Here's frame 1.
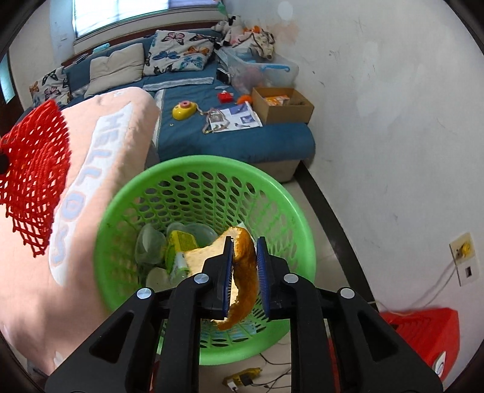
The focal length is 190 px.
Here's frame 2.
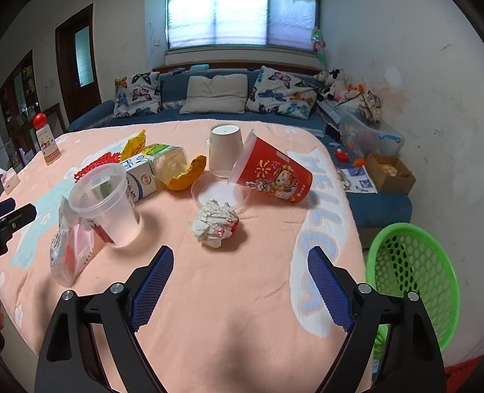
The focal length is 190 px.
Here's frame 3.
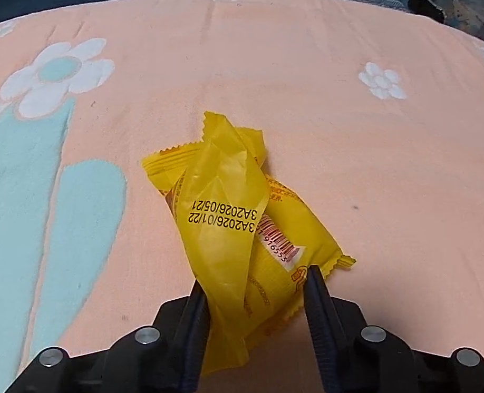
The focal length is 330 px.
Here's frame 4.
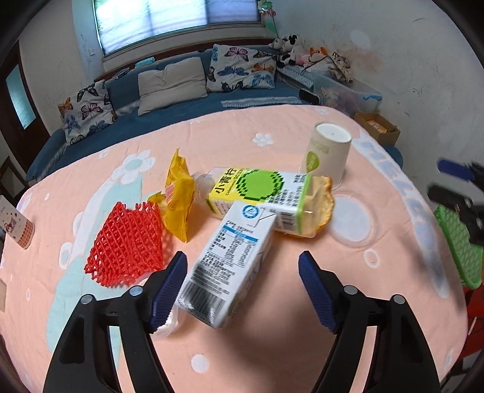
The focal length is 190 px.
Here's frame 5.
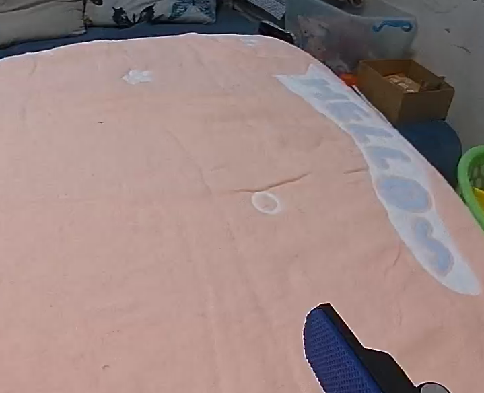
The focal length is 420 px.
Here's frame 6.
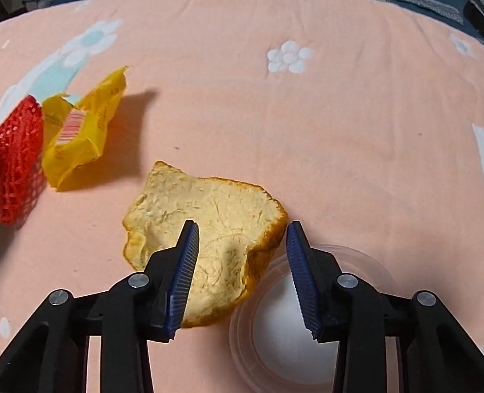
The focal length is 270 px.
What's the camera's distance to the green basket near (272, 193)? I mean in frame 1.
approximately 10.2 inches
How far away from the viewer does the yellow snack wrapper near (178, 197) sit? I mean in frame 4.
approximately 7.4 inches
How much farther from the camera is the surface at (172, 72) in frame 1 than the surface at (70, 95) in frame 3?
41.4 inches
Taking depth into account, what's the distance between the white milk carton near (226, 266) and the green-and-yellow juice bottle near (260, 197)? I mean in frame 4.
approximately 2.9 inches
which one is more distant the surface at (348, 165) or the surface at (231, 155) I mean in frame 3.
the surface at (348, 165)
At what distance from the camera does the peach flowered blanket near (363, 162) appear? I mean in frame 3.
approximately 7.3 inches
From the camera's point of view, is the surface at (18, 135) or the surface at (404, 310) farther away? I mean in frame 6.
the surface at (18, 135)
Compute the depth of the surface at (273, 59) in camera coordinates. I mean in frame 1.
approximately 38.0 inches
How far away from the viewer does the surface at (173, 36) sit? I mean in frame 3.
approximately 9.3 inches
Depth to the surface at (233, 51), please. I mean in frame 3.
approximately 9.0 inches
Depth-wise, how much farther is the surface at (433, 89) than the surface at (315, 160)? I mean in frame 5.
approximately 28.8 inches
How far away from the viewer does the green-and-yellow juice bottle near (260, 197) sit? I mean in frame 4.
approximately 6.8 inches
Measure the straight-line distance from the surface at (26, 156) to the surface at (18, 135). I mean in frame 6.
approximately 1.6 inches
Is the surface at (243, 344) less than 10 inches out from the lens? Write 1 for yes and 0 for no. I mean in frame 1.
1
